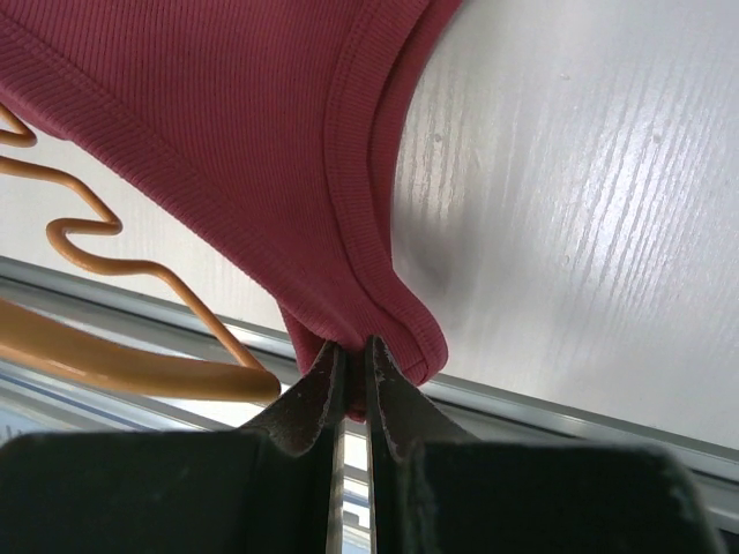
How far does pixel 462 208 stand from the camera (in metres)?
0.185

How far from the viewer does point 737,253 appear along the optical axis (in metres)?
0.161

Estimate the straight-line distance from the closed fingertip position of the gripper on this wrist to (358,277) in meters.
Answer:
0.025

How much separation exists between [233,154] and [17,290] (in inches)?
9.44

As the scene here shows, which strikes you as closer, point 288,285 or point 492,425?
point 288,285

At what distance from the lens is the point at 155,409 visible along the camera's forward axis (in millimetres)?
277

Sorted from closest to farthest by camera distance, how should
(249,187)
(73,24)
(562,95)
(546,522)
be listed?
(546,522), (73,24), (249,187), (562,95)

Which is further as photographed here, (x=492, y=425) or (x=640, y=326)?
(x=492, y=425)

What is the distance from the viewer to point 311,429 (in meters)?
0.075

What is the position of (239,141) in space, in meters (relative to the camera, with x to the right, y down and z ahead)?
(-0.040, -0.043, 0.138)

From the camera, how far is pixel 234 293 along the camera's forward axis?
234mm

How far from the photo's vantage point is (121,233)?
0.244 metres

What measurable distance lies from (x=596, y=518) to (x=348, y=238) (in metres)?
0.137

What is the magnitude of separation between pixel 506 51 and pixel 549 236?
0.232 ft

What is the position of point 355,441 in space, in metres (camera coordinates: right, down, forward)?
(-0.003, 0.034, 0.095)

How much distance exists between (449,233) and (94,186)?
190 mm

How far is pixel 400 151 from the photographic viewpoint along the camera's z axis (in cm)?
18.5

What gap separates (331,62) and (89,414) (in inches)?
10.86

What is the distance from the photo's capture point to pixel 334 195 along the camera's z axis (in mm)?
162

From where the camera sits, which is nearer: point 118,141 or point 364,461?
point 364,461

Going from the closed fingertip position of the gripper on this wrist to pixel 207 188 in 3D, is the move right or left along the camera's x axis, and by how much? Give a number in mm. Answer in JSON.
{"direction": "left", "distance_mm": 40}

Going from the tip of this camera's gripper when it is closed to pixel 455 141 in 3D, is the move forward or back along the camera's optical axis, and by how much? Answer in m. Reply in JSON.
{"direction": "forward", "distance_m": 0.029}

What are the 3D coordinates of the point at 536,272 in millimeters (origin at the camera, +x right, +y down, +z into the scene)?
(68, -3, 185)

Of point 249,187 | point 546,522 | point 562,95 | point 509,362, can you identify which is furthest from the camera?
point 509,362

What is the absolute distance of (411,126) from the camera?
0.181 meters

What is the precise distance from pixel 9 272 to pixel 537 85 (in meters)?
0.321

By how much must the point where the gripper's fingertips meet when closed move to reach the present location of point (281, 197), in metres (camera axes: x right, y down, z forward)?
(-0.025, -0.047, -0.001)
